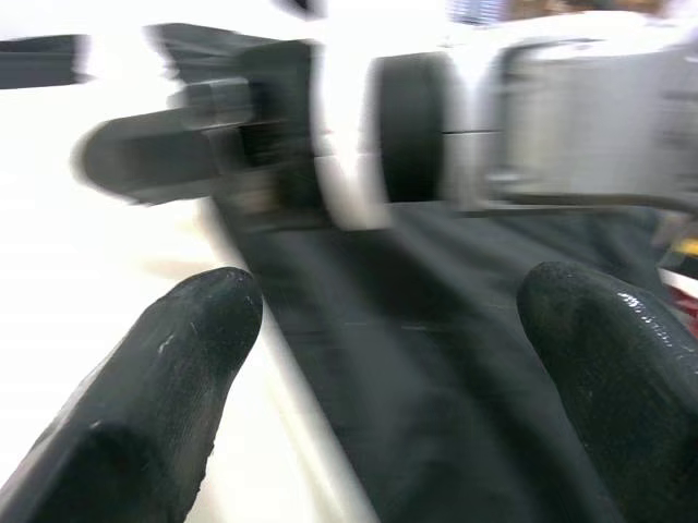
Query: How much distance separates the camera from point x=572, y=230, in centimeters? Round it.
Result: ~25 cm
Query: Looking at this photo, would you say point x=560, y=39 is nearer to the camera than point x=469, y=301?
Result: yes
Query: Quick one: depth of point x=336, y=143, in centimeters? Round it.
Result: ~11 cm
